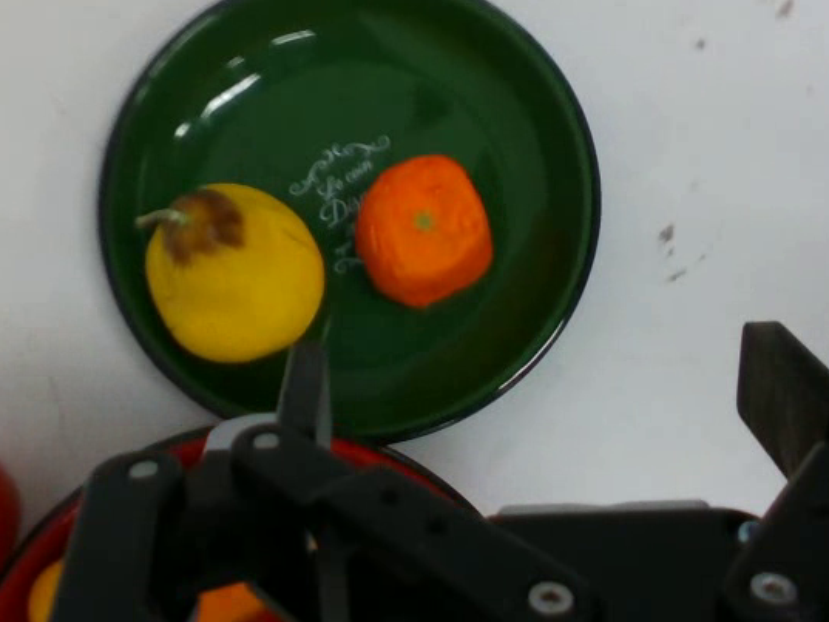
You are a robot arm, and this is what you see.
Input: Ignore everything else; how wide is the yellow fruit at (233, 261)?
Output: 70 millimetres
Input: Compute the depth of the orange fruit at (422, 229) in camera coordinates.
Output: 391 millimetres
Input: Tell me how far into the scene the green plate at (323, 76) sits, measured from the camera.
Output: 459 millimetres
